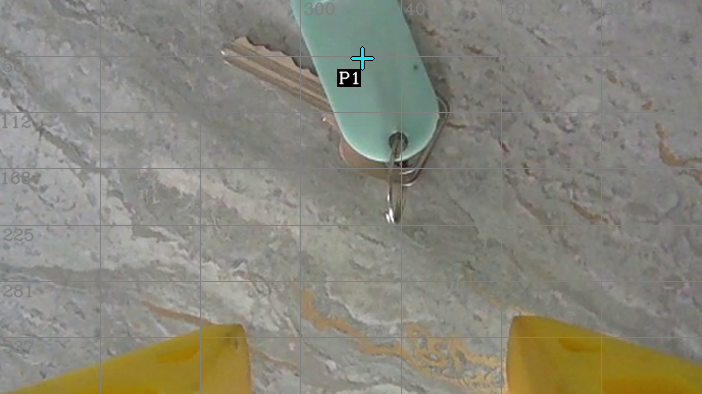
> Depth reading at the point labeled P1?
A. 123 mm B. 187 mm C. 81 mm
A
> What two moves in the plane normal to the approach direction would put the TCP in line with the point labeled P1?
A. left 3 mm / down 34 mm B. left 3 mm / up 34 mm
B
